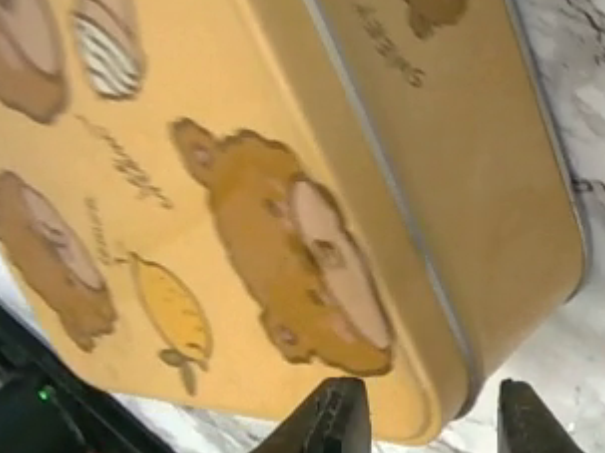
Work out how much farther point (92, 118) lies from the camera than point (444, 60) does. Report lengths in m.
Answer: 0.045 m
Work out how much farther point (564, 158) lies from the camera than point (378, 284) does. Report lengths in m.
Answer: 0.030 m
What is the depth value of point (448, 82)? Report lengths in m.
Answer: 0.172 m
Distance of point (438, 318) from the lens? Report lengths in m.
Answer: 0.172 m
Tell me if point (388, 278) is beyond 0.1 m from the camera. (yes/no)
Answer: Yes
